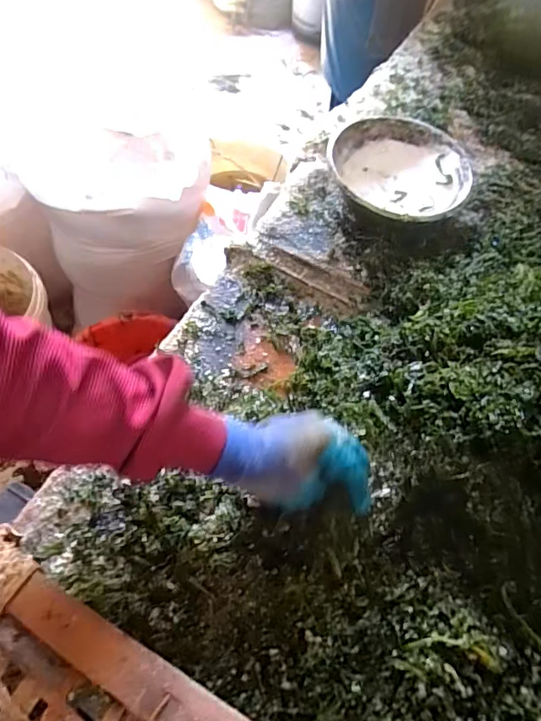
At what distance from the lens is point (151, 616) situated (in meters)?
0.415

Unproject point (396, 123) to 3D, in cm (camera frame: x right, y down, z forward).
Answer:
(17.9, -33.6, 69.7)

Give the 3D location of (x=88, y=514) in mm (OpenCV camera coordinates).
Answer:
(-173, 145, 465)

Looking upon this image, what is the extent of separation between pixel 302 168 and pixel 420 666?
61.9 centimetres

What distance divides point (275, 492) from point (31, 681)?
225 mm

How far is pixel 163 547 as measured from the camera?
0.439 meters

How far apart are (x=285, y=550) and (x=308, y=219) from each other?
432 mm

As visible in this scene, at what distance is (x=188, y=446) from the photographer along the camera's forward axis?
0.384 m

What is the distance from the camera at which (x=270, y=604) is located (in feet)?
1.353

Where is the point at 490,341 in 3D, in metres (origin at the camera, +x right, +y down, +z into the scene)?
(0.220, -0.019, 0.490)

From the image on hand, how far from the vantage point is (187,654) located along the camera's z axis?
0.392m

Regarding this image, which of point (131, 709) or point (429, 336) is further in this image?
point (429, 336)

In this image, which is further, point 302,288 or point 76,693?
point 302,288

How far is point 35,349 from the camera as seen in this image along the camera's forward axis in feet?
1.063

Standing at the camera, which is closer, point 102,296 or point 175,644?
point 175,644

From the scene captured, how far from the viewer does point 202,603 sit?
1.360 ft

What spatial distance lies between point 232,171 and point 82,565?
4.227 ft

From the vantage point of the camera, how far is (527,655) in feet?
1.335

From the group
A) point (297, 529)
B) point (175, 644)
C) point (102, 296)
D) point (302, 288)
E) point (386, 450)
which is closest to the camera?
point (175, 644)

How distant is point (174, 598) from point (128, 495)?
0.351 ft

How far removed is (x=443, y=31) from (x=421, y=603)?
97.6 centimetres

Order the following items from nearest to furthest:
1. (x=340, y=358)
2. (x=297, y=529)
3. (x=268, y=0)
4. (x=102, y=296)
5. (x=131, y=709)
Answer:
(x=131, y=709) < (x=297, y=529) < (x=340, y=358) < (x=102, y=296) < (x=268, y=0)

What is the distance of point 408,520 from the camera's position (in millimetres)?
466
